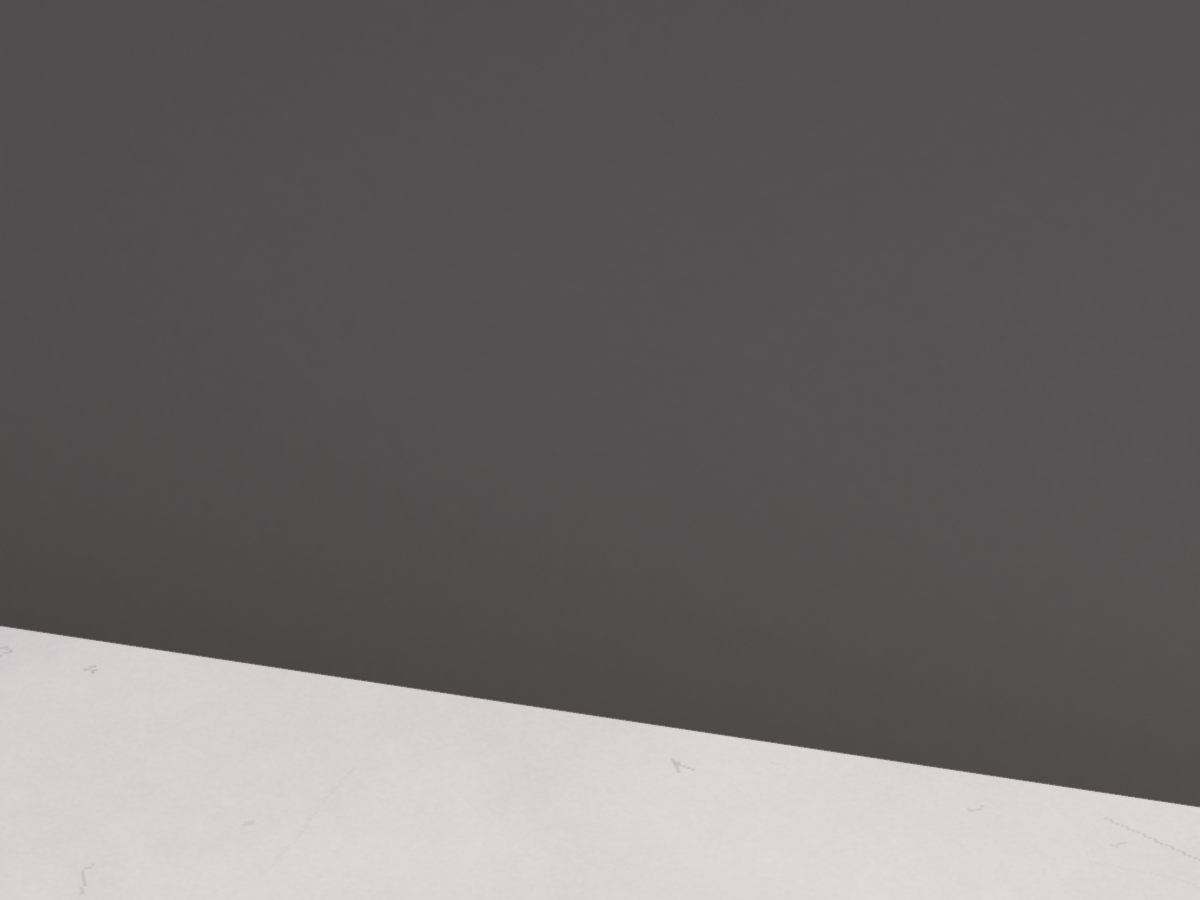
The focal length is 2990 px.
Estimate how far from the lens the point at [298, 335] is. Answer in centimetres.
38.1 centimeters
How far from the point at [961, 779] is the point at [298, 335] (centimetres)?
10.2 centimeters
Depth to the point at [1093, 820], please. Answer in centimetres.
37.8 centimeters
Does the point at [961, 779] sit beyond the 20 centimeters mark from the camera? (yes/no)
yes
